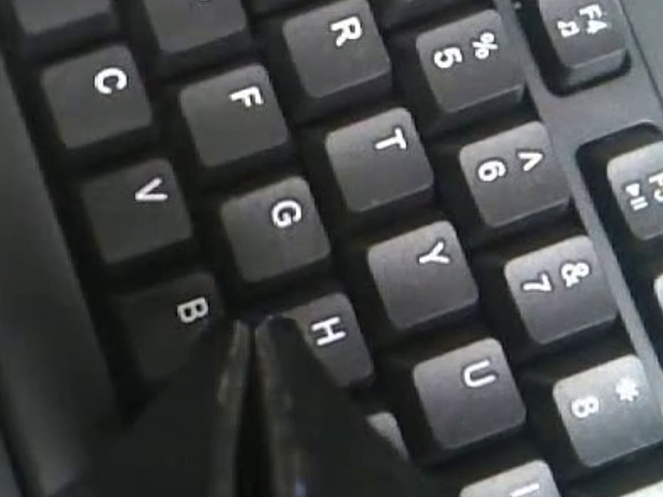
gripper-frame in-plane end effector move to the keyboard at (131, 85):
1.8 cm left and 4.4 cm up
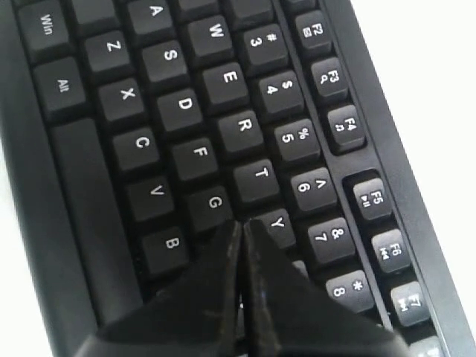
gripper-frame in-plane end effector move to the keyboard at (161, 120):
2.9 cm left and 4.1 cm up
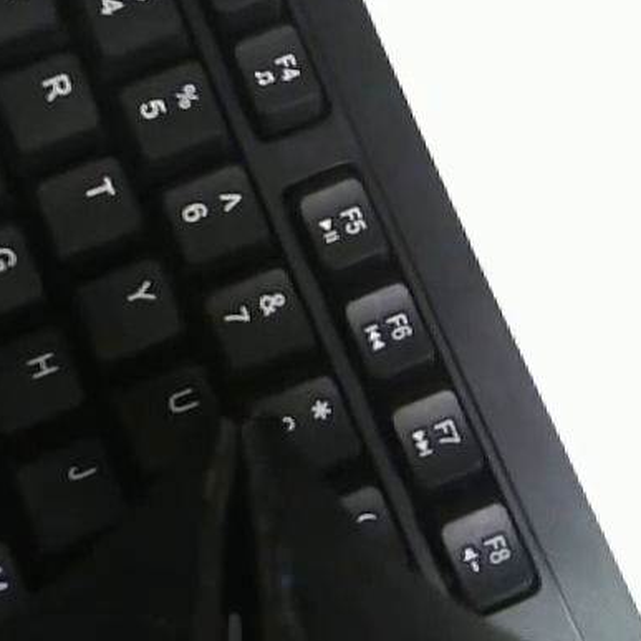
gripper-frame in-plane end effector move to the keyboard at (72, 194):
2.7 cm left and 4.1 cm up
